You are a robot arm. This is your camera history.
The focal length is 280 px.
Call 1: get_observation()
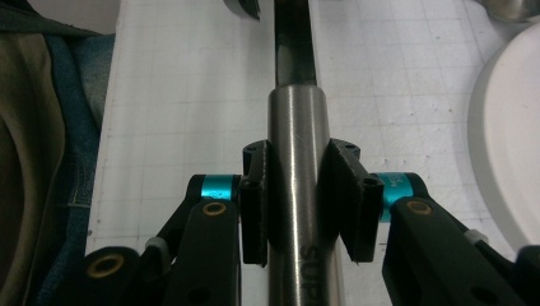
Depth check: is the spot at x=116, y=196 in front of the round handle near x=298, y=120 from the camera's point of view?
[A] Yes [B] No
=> B
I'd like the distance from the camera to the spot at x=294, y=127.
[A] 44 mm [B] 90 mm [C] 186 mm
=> B
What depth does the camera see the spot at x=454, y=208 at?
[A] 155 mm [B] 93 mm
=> A
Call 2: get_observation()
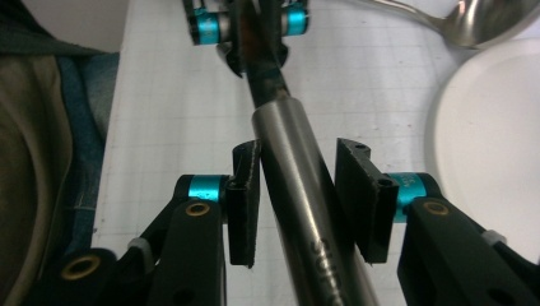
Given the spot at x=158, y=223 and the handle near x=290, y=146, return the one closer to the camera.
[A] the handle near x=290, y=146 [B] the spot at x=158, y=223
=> B
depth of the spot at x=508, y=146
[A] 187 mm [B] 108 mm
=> A
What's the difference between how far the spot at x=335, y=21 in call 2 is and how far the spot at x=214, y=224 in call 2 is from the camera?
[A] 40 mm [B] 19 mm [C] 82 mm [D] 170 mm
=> D
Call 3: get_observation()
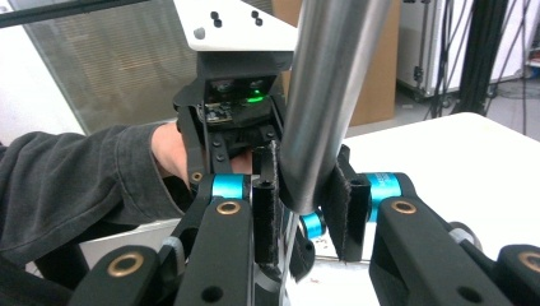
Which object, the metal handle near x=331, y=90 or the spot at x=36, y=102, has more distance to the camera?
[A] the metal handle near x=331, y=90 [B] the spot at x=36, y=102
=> B
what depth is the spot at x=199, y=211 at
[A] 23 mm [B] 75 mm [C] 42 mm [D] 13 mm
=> B
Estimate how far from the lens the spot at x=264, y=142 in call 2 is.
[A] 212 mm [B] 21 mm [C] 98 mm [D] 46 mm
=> C
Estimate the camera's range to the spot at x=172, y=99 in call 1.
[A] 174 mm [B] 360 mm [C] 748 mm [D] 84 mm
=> A
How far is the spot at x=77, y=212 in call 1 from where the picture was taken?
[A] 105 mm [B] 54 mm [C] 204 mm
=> C
